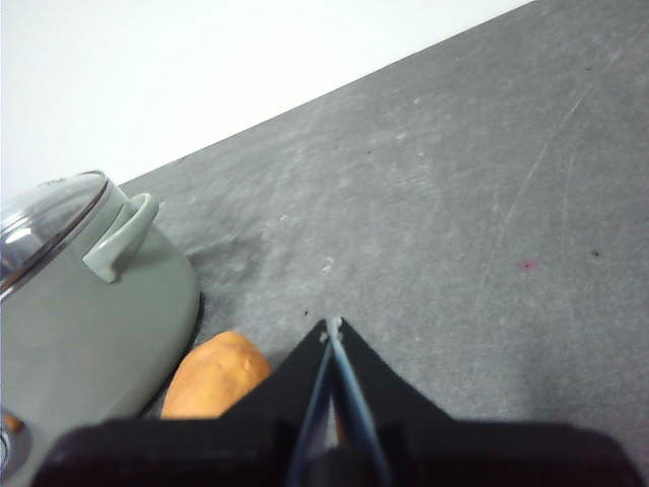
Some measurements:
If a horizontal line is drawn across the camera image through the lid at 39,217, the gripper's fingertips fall below it.
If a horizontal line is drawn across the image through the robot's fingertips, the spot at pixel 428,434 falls below it.
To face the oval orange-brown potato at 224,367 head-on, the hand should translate 6.1 centimeters to the left and 8.7 centimeters down.
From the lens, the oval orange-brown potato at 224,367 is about 25.9 centimeters away.
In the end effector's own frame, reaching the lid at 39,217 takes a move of 27.3 centimeters to the left, 6.1 centimeters down and 29.4 centimeters forward.
